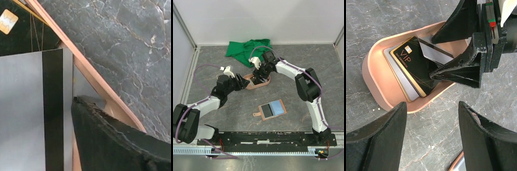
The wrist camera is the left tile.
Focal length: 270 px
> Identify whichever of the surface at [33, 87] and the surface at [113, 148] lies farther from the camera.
surface at [33, 87]
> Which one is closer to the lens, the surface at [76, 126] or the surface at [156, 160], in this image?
surface at [156, 160]
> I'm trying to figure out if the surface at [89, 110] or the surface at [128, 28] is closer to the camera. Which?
surface at [89, 110]
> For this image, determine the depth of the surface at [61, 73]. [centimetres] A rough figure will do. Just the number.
15
